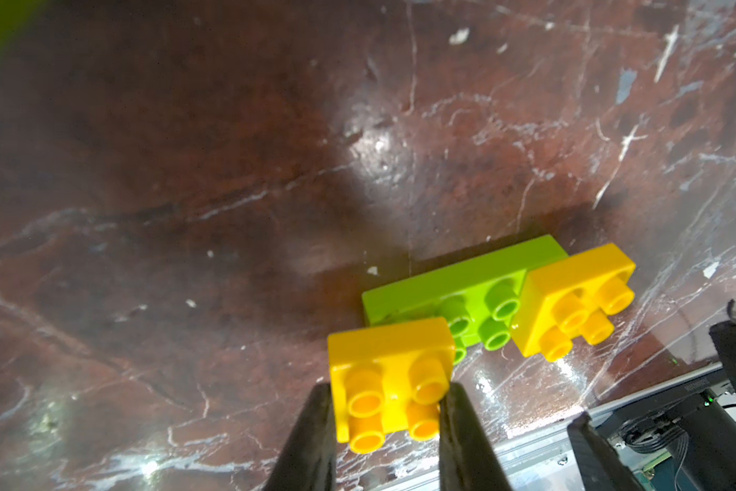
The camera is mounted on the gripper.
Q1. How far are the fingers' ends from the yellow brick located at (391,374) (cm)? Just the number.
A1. 1.5

